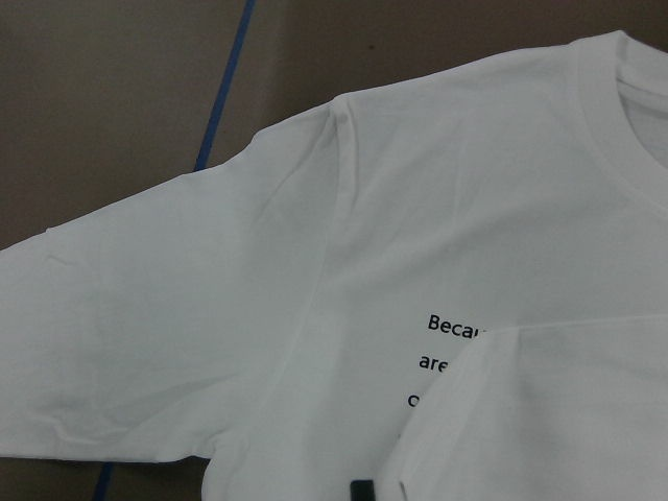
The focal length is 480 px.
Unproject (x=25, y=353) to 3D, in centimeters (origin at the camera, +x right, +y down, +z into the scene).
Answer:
(-25.0, 8.4, 38.8)

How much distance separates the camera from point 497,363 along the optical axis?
266 millimetres

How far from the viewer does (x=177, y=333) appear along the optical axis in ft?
1.13

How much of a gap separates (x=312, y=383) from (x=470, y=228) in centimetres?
13.6

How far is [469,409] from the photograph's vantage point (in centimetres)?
25.9

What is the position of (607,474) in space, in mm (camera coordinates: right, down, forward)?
(134, 111, 236)

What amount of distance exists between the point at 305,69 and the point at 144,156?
0.15m

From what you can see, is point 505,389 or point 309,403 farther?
point 309,403

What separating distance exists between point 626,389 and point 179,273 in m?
0.29

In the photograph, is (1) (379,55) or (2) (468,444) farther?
(1) (379,55)

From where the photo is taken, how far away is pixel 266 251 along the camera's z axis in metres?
0.34

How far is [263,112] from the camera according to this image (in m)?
0.37

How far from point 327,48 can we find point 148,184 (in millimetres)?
179

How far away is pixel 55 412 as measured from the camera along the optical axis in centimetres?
36.1

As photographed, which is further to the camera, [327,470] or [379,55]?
[379,55]

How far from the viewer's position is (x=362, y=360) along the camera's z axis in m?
0.29

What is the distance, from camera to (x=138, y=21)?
0.46 meters

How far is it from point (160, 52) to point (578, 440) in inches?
17.15

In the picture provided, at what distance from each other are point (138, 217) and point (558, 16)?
13.27 inches

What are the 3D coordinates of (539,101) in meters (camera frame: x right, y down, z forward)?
(0.127, -0.092, 0.300)

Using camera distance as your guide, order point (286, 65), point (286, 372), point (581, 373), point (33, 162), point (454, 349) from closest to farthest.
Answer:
point (581, 373) < point (454, 349) < point (286, 372) < point (286, 65) < point (33, 162)

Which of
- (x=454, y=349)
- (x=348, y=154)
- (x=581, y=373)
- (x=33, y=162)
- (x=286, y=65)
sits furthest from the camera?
(x=33, y=162)

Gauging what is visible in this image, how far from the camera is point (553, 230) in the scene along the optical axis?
277mm
